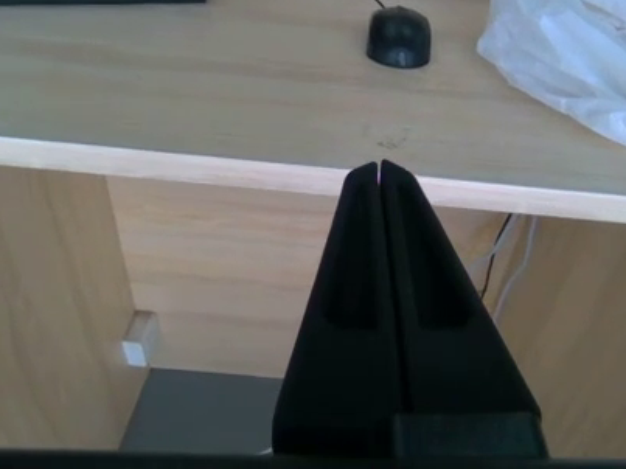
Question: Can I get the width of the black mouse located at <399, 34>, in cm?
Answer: Around 4.8 centimetres, I'd say.

